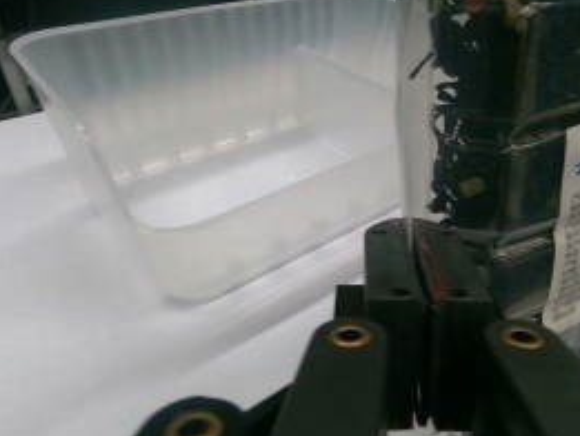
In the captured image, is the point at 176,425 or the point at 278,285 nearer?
the point at 176,425

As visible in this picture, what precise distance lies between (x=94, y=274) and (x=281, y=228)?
0.097 metres

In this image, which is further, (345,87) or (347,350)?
(345,87)

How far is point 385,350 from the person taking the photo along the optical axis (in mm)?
67

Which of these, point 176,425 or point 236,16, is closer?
point 176,425

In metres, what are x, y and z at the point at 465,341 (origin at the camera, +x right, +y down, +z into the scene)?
(0.028, 0.020, 0.074)

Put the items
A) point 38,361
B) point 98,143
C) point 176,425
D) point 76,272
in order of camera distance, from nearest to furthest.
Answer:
point 176,425 → point 38,361 → point 76,272 → point 98,143

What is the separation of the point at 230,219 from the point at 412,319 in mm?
141

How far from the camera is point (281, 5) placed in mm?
328

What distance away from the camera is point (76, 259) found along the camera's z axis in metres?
0.263

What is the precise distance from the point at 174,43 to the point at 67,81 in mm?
63

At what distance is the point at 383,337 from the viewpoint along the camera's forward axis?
7.0 centimetres

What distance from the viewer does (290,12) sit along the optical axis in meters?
0.333

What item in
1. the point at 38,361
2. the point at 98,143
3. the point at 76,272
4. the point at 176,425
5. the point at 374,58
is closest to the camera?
the point at 176,425

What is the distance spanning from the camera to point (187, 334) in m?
0.219

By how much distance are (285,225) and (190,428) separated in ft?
0.580

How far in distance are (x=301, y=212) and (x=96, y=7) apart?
1.495m

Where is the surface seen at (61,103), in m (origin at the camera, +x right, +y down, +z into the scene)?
(-0.087, -0.044, 0.201)

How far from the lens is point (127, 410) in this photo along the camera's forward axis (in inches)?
7.50

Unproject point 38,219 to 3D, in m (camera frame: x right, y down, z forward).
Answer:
(-0.139, 0.001, 0.292)

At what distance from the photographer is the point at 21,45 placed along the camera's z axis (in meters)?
0.250

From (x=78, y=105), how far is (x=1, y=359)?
140 millimetres

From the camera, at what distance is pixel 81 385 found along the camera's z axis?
20.1 cm
